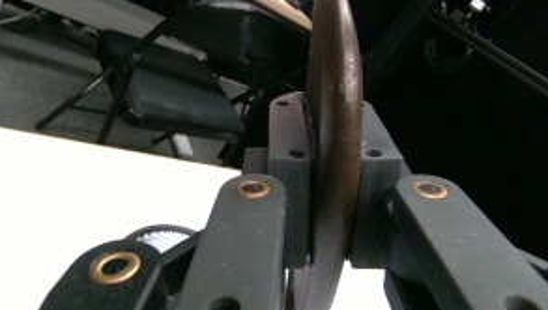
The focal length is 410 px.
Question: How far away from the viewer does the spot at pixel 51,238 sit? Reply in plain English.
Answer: Looking through the camera, the spot at pixel 51,238 is about 0.326 m away.

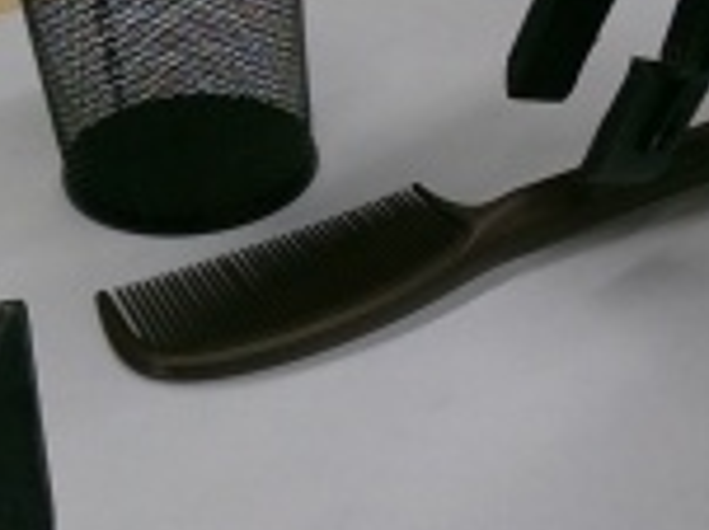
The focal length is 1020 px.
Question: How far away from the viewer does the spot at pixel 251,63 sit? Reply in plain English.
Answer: Looking through the camera, the spot at pixel 251,63 is about 0.301 m away.

